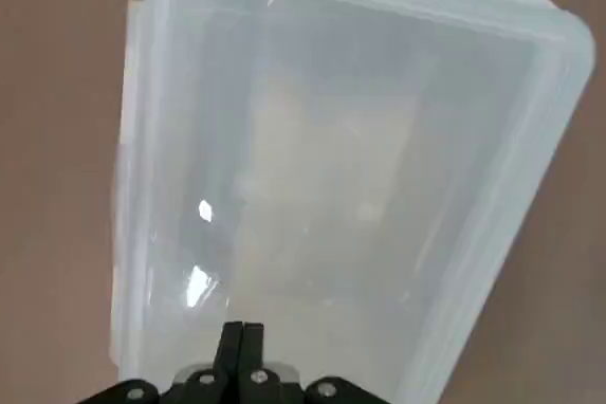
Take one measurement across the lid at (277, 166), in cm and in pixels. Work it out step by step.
Real span ≈ 27.8 cm
Opposite edges: (118, 155), (537, 186)
Span in pixels = √((537 - 118)² + (186 - 155)²) = 420 px
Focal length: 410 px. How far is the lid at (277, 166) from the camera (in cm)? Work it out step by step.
Distance from the camera = focal length · real span / span in pixels = 410 · 27.8 / 420 = 27.1 cm
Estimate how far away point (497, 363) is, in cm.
33.6
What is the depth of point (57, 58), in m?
0.26
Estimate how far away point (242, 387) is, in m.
0.10
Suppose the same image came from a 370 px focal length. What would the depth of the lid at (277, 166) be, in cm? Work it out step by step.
Distance from the camera = focal length · real span / span in pixels = 370 · 27.8 / 420 = 24.5 cm
